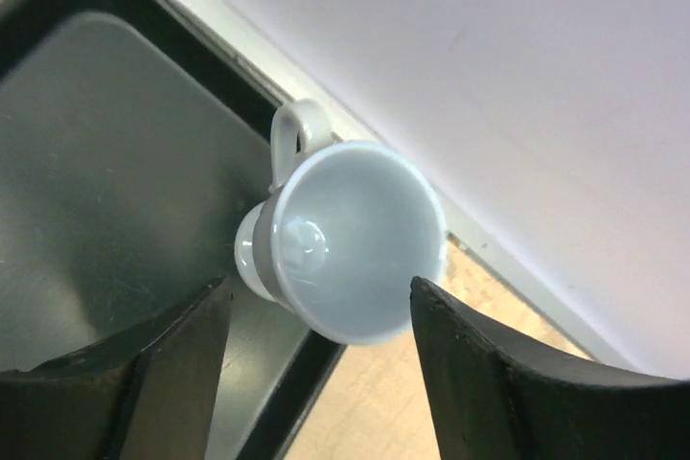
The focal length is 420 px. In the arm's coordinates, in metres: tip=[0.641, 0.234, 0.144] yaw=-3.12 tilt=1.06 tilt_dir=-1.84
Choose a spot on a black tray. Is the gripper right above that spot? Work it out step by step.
Black tray: pixel (53, 192)
Going straight down, the gripper lands at: (302, 309)
Error right in the picture ≈ -0.096 m
Error up in the picture ≈ 0.058 m
Picture right, in the arm's axes = (cos(yaw), sin(yaw)) = (cos(-3.12), sin(-3.12)) = (-1.000, -0.022)
Picture up, in the arm's axes = (-sin(yaw), cos(yaw)) = (0.022, -1.000)
Move = error right × picture right + error up × picture up = -0.096 × (-1.000, -0.022) + 0.058 × (0.022, -1.000) = (0.097, -0.056) m
Target = tip + move = (0.641, 0.234) + (0.097, -0.056) = (0.738, 0.178) m
Length of the move = √(0.097² + (-0.056)²) = 0.112 m
Lined up (within 0.02 m)? 0.112 ≥ 0.02, so no
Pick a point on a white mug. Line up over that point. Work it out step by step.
White mug: pixel (346, 240)
Going straight down, the gripper lands at: (302, 309)
Error right in the picture ≈ 0.045 m
Error up in the picture ≈ 0.036 m
Picture right, in the arm's axes = (cos(yaw), sin(yaw)) = (cos(-3.12), sin(-3.12)) = (-1.000, -0.022)
Picture up, in the arm's axes = (-sin(yaw), cos(yaw)) = (0.022, -1.000)
Move = error right × picture right + error up × picture up = 0.045 × (-1.000, -0.022) + 0.036 × (0.022, -1.000) = (-0.044, -0.037) m
Target = tip + move = (0.641, 0.234) + (-0.044, -0.037) = (0.597, 0.197) m
Length of the move = √((-0.044)² + (-0.037)²) = 0.057 m
Lined up already (within 0.02 m)? 0.057 ≥ 0.02, so no
